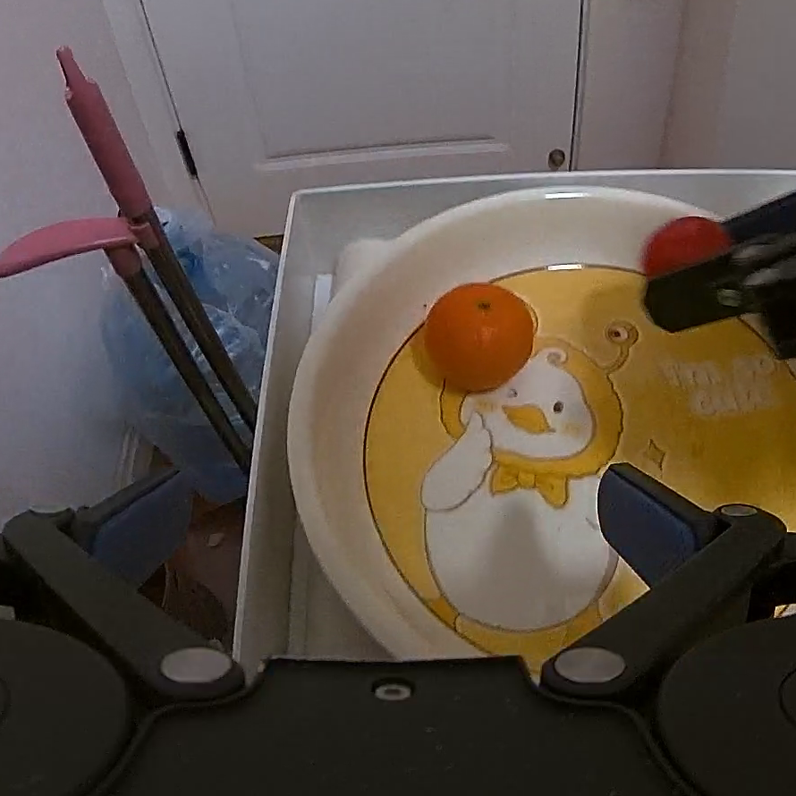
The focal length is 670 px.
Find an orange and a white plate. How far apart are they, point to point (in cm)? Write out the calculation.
Orange: pixel (479, 329), depth ~ 21.0 cm
White plate: pixel (514, 232), depth ~ 25.2 cm
Difference across the image ~ 4.1 cm
Depth difference = 25.2 - 21.0 = 4.2 cm
Distance = sqrt(difference across the image**2 + depth difference**2) = sqrt(4.1**2 + 4.2**2) = 5.9 cm
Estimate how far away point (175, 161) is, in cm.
123.5
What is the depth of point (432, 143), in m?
1.238
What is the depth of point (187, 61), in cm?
107.8
